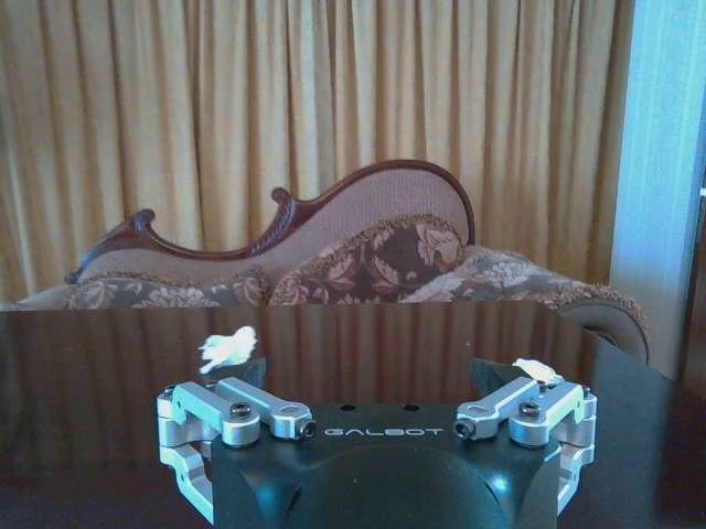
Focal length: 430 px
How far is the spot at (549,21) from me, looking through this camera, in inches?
87.2in
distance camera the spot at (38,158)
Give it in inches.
86.8in
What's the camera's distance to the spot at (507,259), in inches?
57.6in
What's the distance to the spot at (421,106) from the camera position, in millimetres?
2290mm
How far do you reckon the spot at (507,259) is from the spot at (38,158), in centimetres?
233.1cm
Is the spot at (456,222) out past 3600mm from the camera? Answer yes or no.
no
